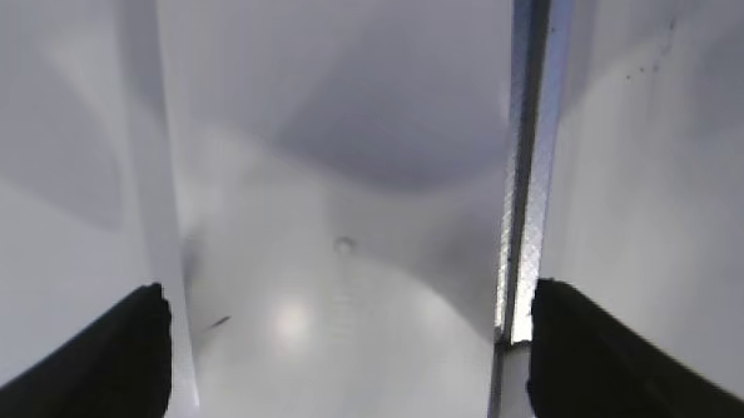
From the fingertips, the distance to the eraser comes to 23 millimeters.
